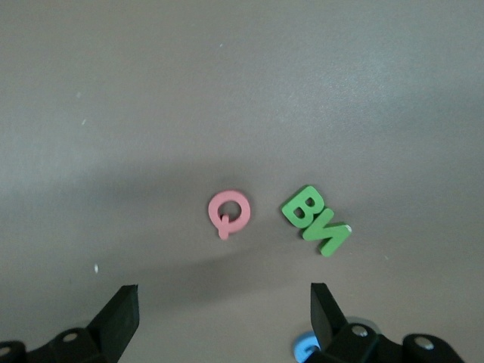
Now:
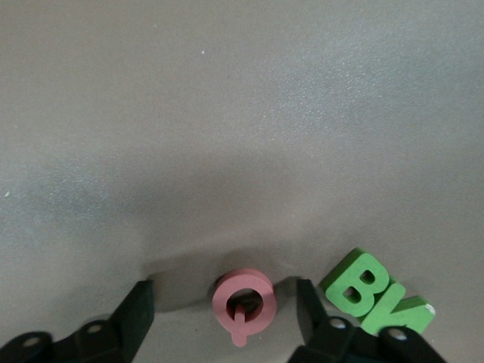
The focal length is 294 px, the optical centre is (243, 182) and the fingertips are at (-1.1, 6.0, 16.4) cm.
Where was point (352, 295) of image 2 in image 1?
[299, 213]
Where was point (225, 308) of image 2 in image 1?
[216, 211]
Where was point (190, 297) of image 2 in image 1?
[193, 204]
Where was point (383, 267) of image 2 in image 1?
[320, 196]
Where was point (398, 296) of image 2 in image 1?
[328, 217]
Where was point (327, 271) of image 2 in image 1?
[285, 198]
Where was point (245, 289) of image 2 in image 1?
[231, 201]
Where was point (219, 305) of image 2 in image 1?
[213, 209]
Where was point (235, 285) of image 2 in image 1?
[224, 197]
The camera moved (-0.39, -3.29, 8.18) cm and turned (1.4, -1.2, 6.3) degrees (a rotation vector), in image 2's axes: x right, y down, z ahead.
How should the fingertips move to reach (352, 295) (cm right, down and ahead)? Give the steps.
Same point in image 1: (299, 213)
Lens distortion: small
Without the rotation = (299, 213) rotated by (-1.4, 1.2, -6.3) degrees = (309, 214)
Disparity in y = 214 − 295 = -81 px
Pixels from centre = 214 − 182 = 32 px
Depth = (focal length × move down − pixels from centre × move ahead) / disparity = (294 × (-3.29) − 32 × 8.18) / (-81) = (-967.26 − 261.76) / (-81) = -1229.02 / (-81) = 15.2 cm
Right of the camera = (x − centre x) × depth / focal length = (352 − 243) × 15.2 / 294 = 5.6 cm
Down from the camera = (y − centre y) × depth / focal length = (295 − 182) × 15.2 / 294 = 5.8 cm
Offset = (right, down, depth) − fingertips = (5.6, 5.8, 15.2) − (-1.1, 6.0, 16.4) = (6.7, -0.2, -1.2) cm
Between the fingers? no
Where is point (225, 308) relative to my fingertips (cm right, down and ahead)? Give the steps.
Same point in image 1: (216, 211)
Lens distortion: small
Without the rotation = (216, 211) rotated by (-1.4, 1.2, -6.3) degrees = (226, 221)
Disparity in y = 221 − 308 = -87 px
Pixels from centre = 221 − 182 = 39 px
Depth = (focal length × move down − pixels from centre × move ahead) / disparity = (294 × (-3.29) − 39 × 8.18) / (-87) = (-967.26 − 319.02) / (-87) = -1286.28 / (-87) = 14.8 cm
Right of the camera = (x − centre x) × depth / focal length = (225 − 243) × 14.8 / 294 = -0.9 cm
Down from the camera = (y − centre y) × depth / focal length = (308 − 182) × 14.8 / 294 = 6.3 cm
Offset = (right, down, depth) − fingertips = (-0.9, 6.3, 14.8) − (-1.1, 6.0, 16.4) = (0.2, 0.3, -1.6) cm
Between the fingers? yes
